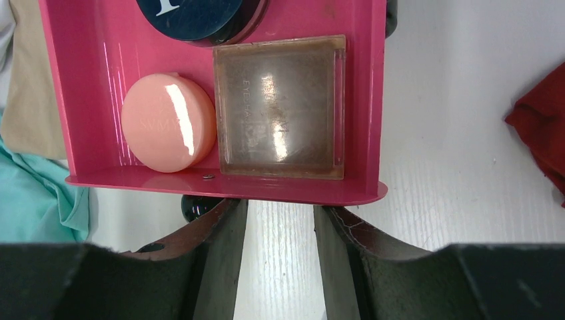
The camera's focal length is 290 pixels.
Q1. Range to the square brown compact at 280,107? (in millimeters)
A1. 138

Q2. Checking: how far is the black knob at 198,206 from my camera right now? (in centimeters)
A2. 20.2

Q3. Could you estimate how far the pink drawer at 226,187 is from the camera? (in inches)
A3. 5.4

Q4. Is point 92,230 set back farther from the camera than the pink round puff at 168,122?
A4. Yes.

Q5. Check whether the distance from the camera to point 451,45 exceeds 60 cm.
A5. No.

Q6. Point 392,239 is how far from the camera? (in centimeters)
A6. 8.3

